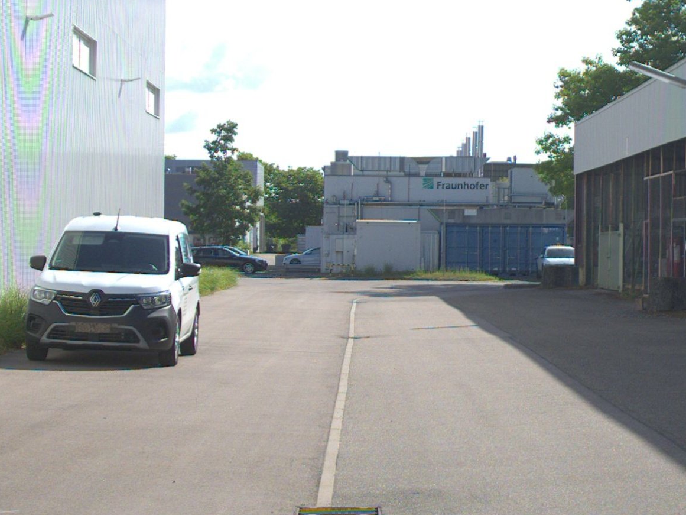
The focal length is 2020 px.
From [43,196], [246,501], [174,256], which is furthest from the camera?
[43,196]

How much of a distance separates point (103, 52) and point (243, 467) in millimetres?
39409

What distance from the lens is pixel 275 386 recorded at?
21.9 meters

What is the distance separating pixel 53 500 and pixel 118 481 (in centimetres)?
100

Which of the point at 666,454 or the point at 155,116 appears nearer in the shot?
the point at 666,454

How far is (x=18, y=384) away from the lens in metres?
20.4

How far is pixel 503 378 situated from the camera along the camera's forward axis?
22901mm

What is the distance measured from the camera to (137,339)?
23749 millimetres

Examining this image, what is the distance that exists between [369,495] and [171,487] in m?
1.28

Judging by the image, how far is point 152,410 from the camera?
1840 centimetres

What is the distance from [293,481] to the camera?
13.5 meters

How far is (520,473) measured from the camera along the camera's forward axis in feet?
45.1

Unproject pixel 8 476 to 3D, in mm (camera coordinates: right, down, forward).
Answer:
(-2170, 1415, 13171)

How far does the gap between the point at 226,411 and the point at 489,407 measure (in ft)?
8.20

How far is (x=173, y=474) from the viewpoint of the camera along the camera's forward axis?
539 inches

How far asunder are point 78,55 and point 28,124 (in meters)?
6.70

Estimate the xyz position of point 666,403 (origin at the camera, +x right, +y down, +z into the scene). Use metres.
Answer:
(3.05, 1.36, 19.01)

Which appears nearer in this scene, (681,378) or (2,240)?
(681,378)

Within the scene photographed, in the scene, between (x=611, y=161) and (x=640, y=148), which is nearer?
(x=640, y=148)

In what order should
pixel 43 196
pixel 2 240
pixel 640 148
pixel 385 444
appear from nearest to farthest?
pixel 385 444 < pixel 2 240 < pixel 43 196 < pixel 640 148

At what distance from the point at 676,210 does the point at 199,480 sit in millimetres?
39743

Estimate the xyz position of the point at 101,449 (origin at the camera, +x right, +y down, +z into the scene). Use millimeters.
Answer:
(-1798, 1416, 15105)

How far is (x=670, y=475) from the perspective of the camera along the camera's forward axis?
13.3 metres
